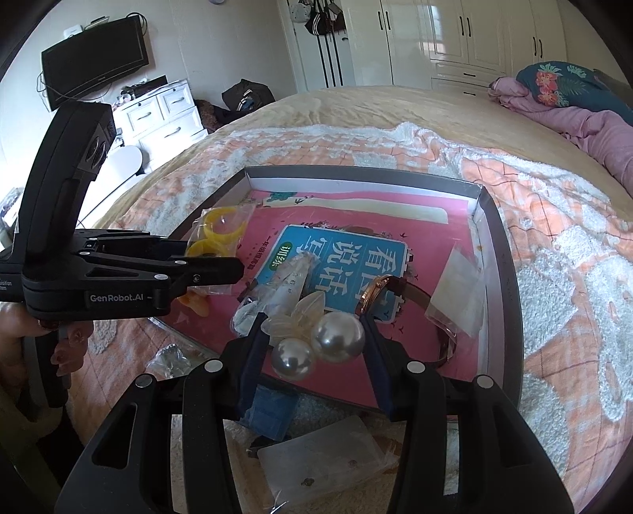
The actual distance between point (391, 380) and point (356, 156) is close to 14 inches.
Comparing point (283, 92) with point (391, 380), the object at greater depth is point (283, 92).
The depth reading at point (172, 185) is 17 inches.
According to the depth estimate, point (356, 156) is 14 inches from the camera.
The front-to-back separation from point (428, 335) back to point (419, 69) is 60 inches.
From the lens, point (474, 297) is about 5 inches away.
